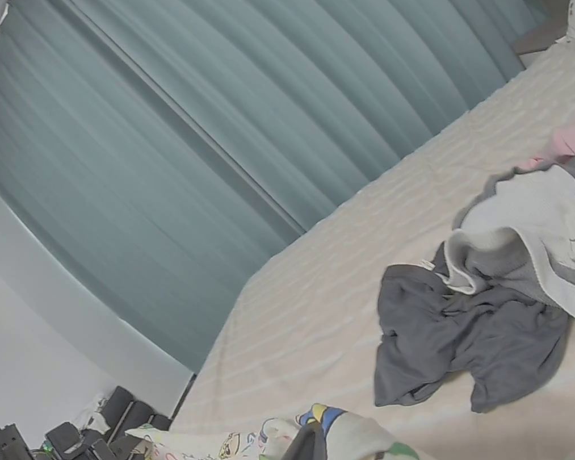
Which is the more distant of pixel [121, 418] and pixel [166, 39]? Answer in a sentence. Out of pixel [121, 418] and pixel [166, 39], the one further from the camera is pixel [121, 418].
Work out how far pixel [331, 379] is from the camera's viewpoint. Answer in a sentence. The camera depth at pixel [331, 379] is 1.3 feet.
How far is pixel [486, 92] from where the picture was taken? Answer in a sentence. From the lens, pixel [486, 92] is about 3.4 feet away.
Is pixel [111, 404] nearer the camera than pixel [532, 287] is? No
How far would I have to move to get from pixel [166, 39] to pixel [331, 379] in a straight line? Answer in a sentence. Measured point to point, pixel [166, 39] and pixel [331, 379] are 5.1 feet apart.
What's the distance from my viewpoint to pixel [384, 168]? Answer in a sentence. Relative to the camera, pixel [384, 168] sits at a depth of 4.2 feet.
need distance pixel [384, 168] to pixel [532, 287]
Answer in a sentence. Going straight from pixel [384, 168] to pixel [532, 287] covers 3.8 feet.
